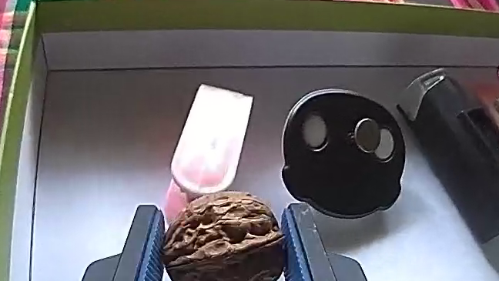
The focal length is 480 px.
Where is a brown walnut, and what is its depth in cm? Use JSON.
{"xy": [223, 253], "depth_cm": 10.2}
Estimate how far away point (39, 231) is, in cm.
13.2
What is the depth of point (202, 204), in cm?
11.4
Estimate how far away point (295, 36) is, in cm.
17.9
